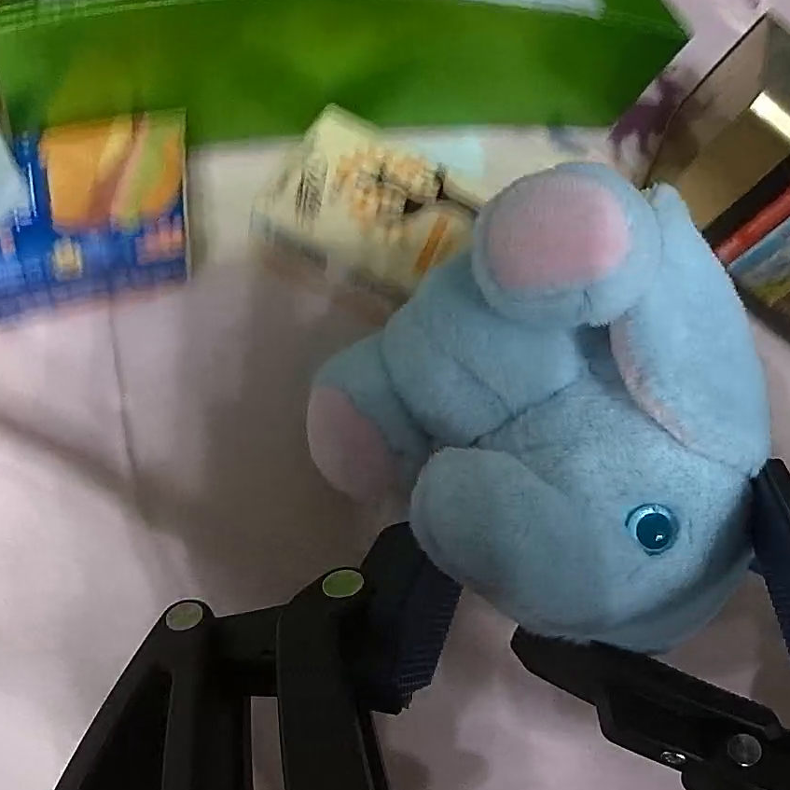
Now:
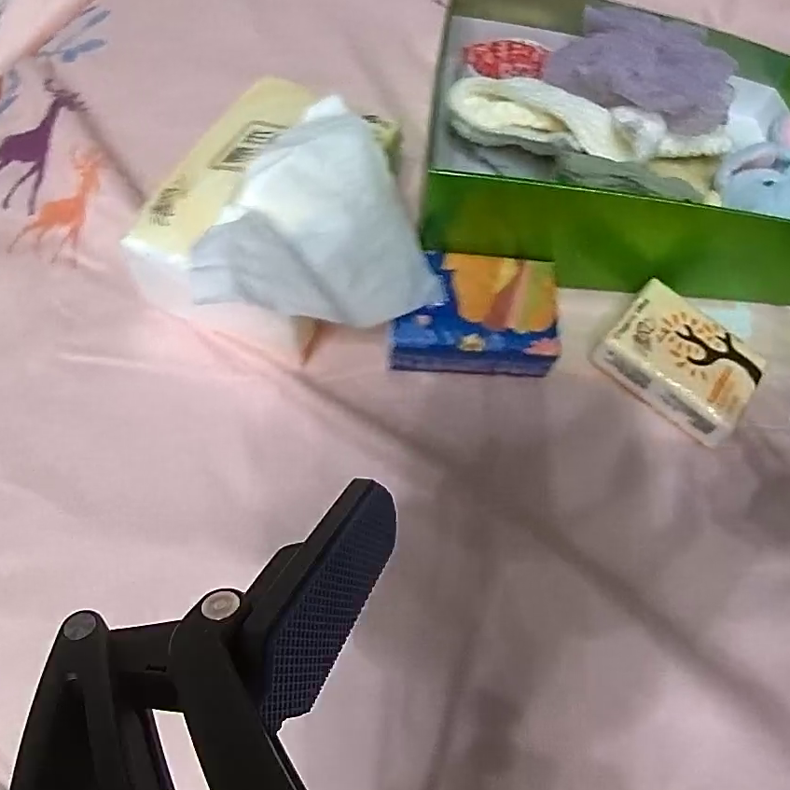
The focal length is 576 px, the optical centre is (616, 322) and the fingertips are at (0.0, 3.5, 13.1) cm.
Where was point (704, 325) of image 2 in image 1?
[404, 159]
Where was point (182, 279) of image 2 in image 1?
out of view
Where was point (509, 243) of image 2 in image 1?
[124, 100]
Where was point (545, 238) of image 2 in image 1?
[180, 84]
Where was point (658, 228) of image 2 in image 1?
[338, 43]
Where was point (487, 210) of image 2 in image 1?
[103, 64]
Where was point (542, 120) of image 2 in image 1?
out of view
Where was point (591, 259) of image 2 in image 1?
[250, 103]
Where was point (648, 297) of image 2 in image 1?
[319, 132]
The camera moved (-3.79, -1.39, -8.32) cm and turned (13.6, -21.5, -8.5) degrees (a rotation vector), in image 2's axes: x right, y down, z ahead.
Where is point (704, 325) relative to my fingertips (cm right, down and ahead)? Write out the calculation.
In image 1: (404, 159)
Lens distortion: too large to triangulate
Depth ≈ 27.9 cm
Right of the camera = (x - centre x) · depth / focal length = (704 - 616) · 27.9 / 576 = 4.3 cm
Down from the camera = (y - centre y) · depth / focal length = (325 - 322) · 27.9 / 576 = 0.1 cm
From the fingertips = (right, down, depth) - fingertips = (4.3, 0.1, 27.9) - (0.0, 3.5, 13.1) = (4.3, -3.4, 14.8) cm
Between the fingers? no
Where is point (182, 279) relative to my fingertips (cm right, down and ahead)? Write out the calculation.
In image 1: out of view, so can't triangulate
Depth ≈ 18.0 cm
Right of the camera ≈ -17.2 cm
Down from the camera ≈ -1.7 cm
From the fingertips = (right, down, depth) - fingertips = (-17.2, -1.7, 18.0) - (0.0, 3.5, 13.1) = (-17.2, -5.2, 4.9) cm
Between the fingers? no
